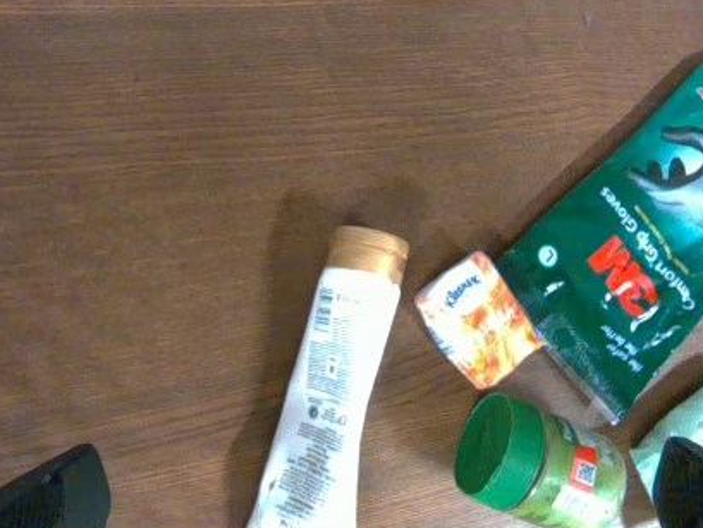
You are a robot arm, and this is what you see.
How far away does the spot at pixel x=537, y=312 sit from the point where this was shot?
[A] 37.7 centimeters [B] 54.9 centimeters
[A]
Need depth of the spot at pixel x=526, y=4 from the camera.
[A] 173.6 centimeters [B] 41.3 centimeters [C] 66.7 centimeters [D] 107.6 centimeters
[B]
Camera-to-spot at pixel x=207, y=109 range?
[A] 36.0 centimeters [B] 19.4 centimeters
[A]
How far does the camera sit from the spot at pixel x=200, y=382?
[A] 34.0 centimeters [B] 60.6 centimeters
[A]
